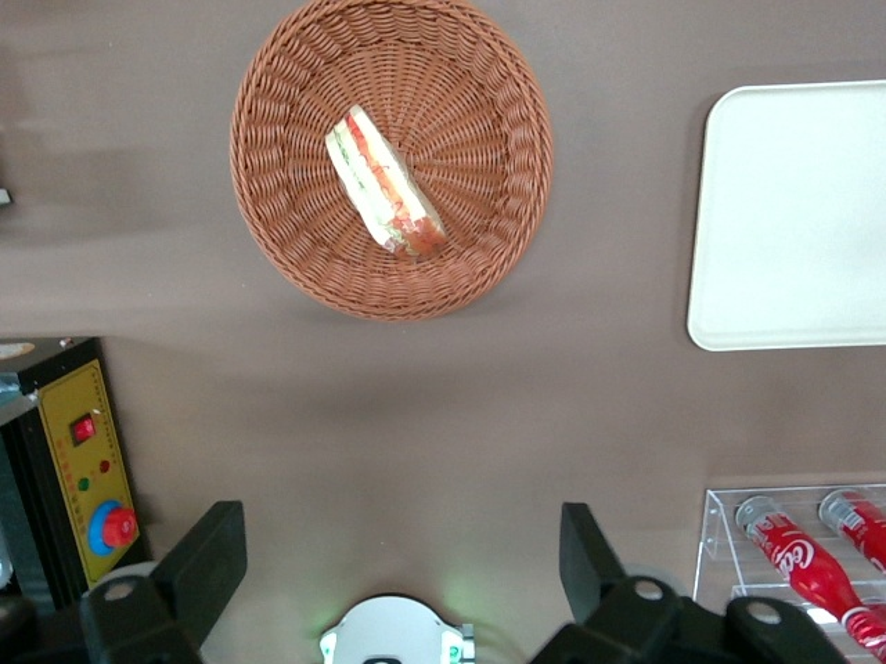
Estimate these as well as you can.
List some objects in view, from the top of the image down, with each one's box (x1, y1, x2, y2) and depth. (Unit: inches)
1. round wicker basket: [231, 0, 552, 321], 20.1 in
2. white rectangular tray: [688, 80, 886, 350], 21.9 in
3. wrapped sandwich: [325, 105, 446, 259], 17.9 in
4. clear plastic container: [694, 484, 886, 664], 26.9 in
5. red soda bottle: [820, 488, 886, 573], 24.6 in
6. red soda bottle: [736, 497, 886, 663], 21.2 in

